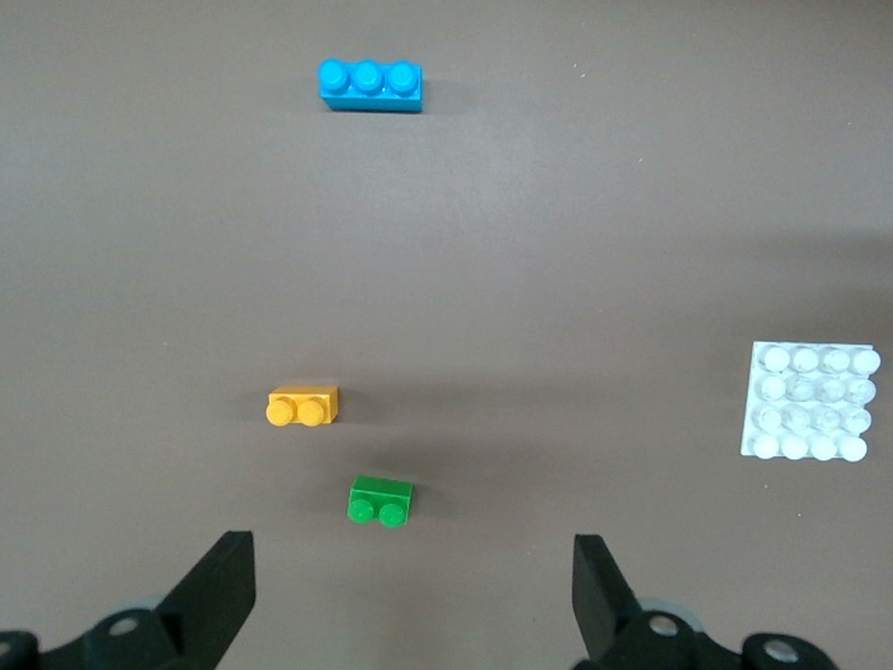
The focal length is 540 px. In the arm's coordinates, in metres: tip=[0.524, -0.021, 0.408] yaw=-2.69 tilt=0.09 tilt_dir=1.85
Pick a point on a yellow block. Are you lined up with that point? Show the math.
Yellow block: pixel (311, 405)
Spot straight below the gripper: (447, 330)
Gap right in the image ≈ -0.133 m
Gap up in the image ≈ -0.062 m
Image right, in the arm's axes = (cos(yaw), sin(yaw)) = (cos(-2.69), sin(-2.69)) = (-0.900, -0.436)
Image up, in the arm's axes = (-sin(yaw), cos(yaw)) = (0.436, -0.900)
Move = gap right × image right + gap up × image up = -0.133 × (-0.900, -0.436) + (-0.062) × (0.436, -0.900) = (0.093, 0.114) m
Goal = tip + move = (0.524, -0.021) + (0.093, 0.114) = (0.617, 0.093) m
Distance to move = √(0.093² + 0.114²) = 0.147 m
Lined up (within 0.02 m)? 0.147 ≥ 0.02, so no
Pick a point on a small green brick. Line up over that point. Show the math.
Small green brick: pixel (377, 499)
Spot straight below the gripper: (447, 330)
Gap right in the image ≈ -0.074 m
Gap up in the image ≈ -0.165 m
Image right, in the arm's axes = (cos(yaw), sin(yaw)) = (cos(-2.69), sin(-2.69)) = (-0.900, -0.436)
Image up, in the arm's axes = (-sin(yaw), cos(yaw)) = (0.436, -0.900)
Move = gap right × image right + gap up × image up = -0.074 × (-0.900, -0.436) + (-0.165) × (0.436, -0.900) = (-0.005, 0.181) m
Goal = tip + move = (0.524, -0.021) + (-0.005, 0.181) = (0.519, 0.160) m
Distance to move = √((-0.005)² + 0.181²) = 0.181 m
Lined up before the move (within 0.02 m)? 0.181 ≥ 0.02, so no
